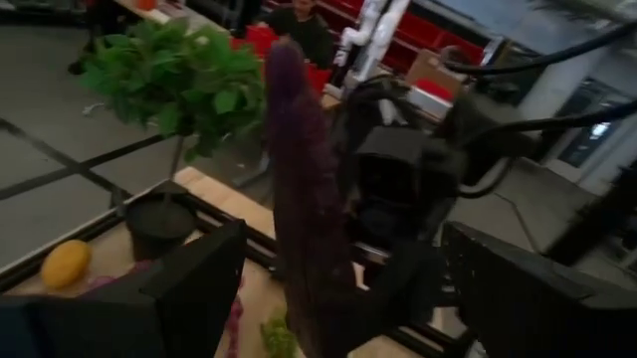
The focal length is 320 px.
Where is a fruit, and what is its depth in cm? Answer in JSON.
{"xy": [65, 265], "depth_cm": 49.1}
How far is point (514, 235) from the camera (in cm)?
357.5
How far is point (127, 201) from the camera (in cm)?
67.3
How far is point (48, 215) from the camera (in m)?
1.56
